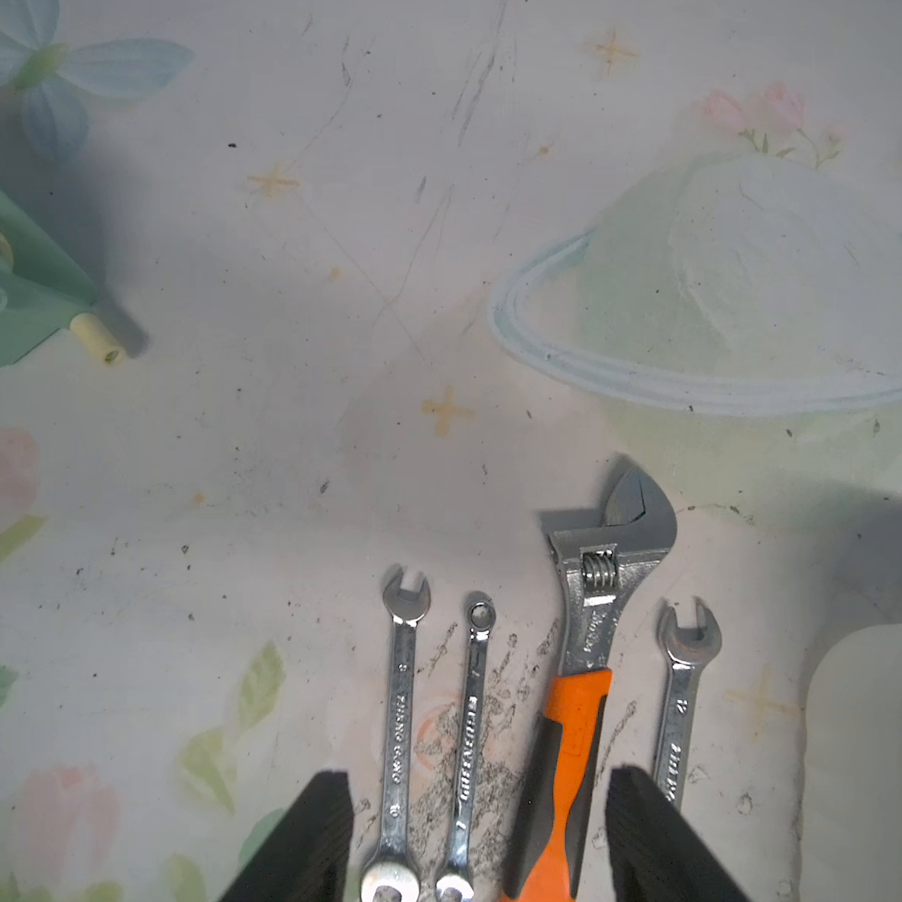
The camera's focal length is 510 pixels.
Prompt: Determine if the end effector, advanced 20 cm along its pointing direction, would still be short of the adjustable wrench at pixel (609, 558). Write 1 for yes and 0 for no.
Response: 0

Prompt: Sideways distance, fingertips to the adjustable wrench at pixel (609, 558)? Measure in centimetres.
Response: 5.6 cm to the right

